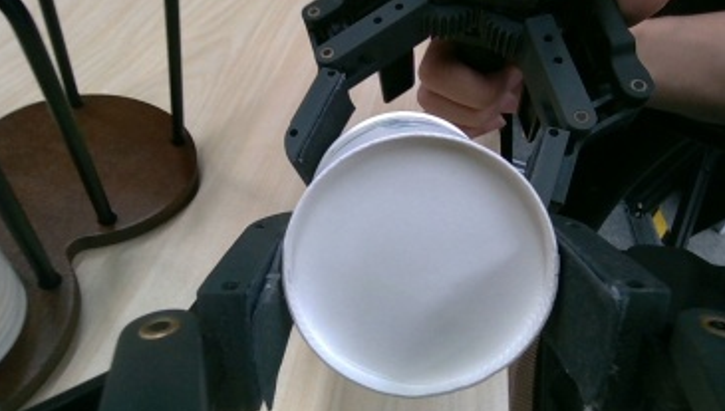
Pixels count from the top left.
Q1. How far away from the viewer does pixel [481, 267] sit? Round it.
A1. 0.08 meters.

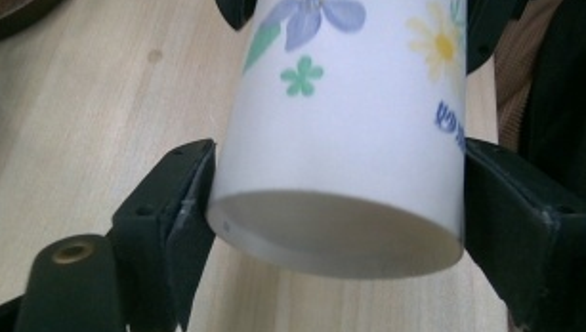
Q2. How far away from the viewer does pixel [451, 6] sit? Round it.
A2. 0.09 meters.

